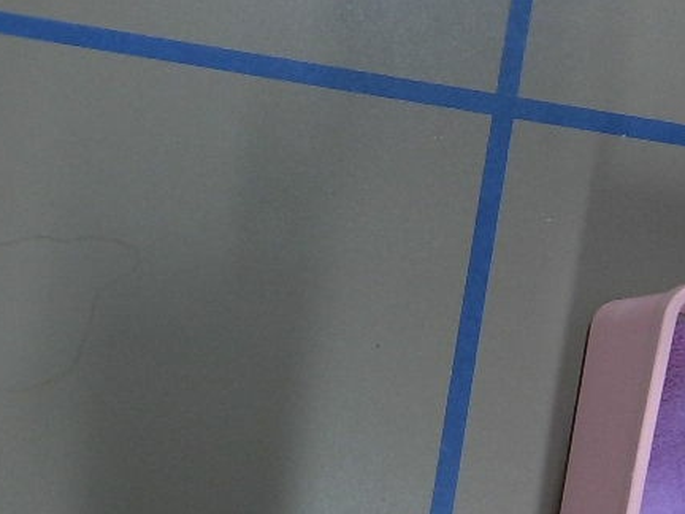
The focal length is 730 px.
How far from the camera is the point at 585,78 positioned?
337mm

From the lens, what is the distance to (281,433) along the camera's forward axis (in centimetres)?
33.8

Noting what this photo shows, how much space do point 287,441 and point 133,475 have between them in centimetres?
7.1

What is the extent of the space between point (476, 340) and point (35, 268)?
204 mm

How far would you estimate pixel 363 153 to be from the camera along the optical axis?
34.0cm

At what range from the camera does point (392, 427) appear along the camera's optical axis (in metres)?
0.337

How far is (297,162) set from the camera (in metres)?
0.341

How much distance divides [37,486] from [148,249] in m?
0.118

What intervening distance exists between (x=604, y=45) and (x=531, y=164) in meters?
0.066

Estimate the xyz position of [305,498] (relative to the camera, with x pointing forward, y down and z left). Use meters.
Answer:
(0.338, 0.110, 0.017)

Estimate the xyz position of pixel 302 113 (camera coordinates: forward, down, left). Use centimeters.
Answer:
(34.1, -6.7, 1.9)

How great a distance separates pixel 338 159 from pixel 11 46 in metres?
0.159

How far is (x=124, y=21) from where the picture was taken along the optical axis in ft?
1.129

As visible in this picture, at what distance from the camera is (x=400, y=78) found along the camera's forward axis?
1.116 feet

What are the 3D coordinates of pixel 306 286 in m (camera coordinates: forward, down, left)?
(0.339, 0.013, 0.016)

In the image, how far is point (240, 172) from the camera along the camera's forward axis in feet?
1.119

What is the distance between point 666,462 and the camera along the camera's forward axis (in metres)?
0.294

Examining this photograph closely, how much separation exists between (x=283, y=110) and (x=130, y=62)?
0.240 ft
